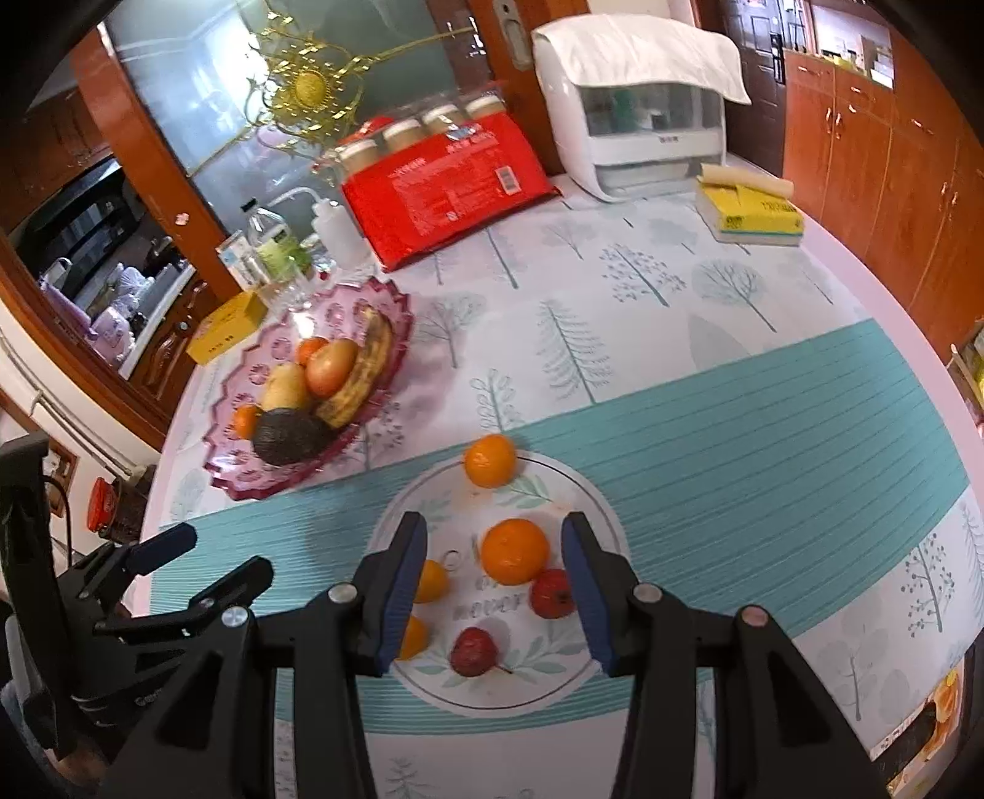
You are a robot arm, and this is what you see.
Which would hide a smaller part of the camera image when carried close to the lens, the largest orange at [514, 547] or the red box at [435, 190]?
The largest orange.
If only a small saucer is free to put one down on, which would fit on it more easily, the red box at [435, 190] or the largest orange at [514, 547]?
The largest orange.
